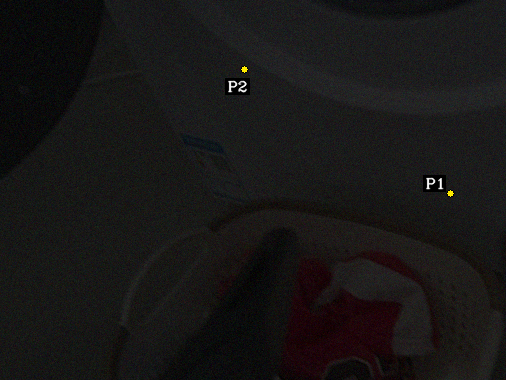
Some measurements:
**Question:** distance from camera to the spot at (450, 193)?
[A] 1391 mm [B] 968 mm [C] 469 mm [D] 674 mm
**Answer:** C

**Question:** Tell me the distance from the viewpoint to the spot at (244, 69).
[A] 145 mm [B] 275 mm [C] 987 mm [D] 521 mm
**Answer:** D

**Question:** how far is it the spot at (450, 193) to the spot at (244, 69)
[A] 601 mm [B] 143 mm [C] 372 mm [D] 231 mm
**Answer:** D

